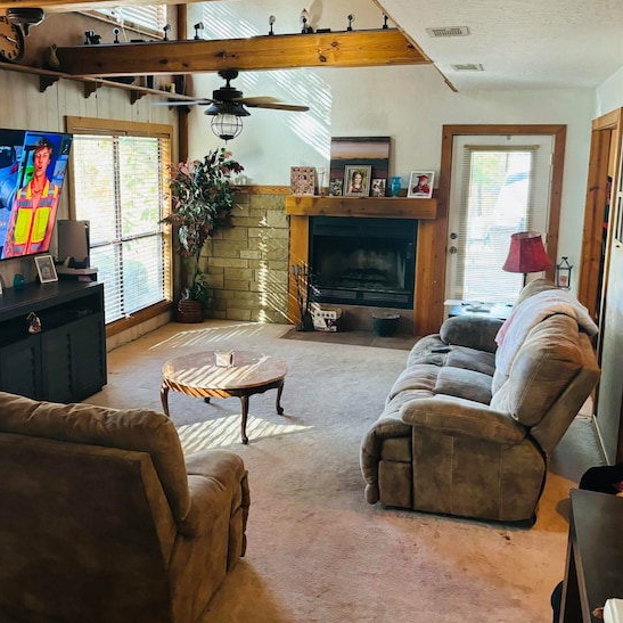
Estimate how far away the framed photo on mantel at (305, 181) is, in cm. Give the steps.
Edges: (303, 166), (303, 195)
Actual size ≈ 30.3 cm
Apparent size = 195 - 166 = 29 px
Focal length ≈ 630 px
Depth = focal length * actual size / apparent size = 630 * 30.3 / 29 = 658.2 cm
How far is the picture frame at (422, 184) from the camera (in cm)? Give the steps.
Edges: (420, 170), (420, 198)
Actual size ≈ 27.6 cm
Apparent size = 198 - 170 = 28 px
Depth = focal length * actual size / apparent size = 630 * 27.6 / 28 = 621.0 cm
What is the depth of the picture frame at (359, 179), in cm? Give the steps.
Edges: (357, 165), (357, 197)
Actual size ≈ 32.9 cm
Apparent size = 197 - 165 = 32 px
Depth = focal length * actual size / apparent size = 630 * 32.9 / 32 = 647.7 cm
